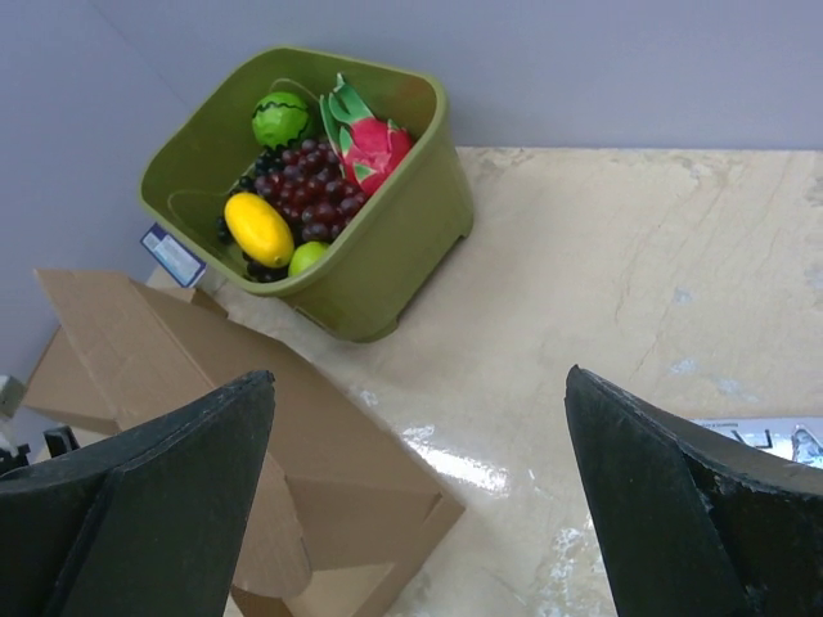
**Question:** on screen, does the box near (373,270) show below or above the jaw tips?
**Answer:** above

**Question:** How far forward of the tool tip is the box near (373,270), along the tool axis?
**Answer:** 26.0 centimetres

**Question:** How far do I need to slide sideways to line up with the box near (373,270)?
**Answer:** 4.5 centimetres to the left

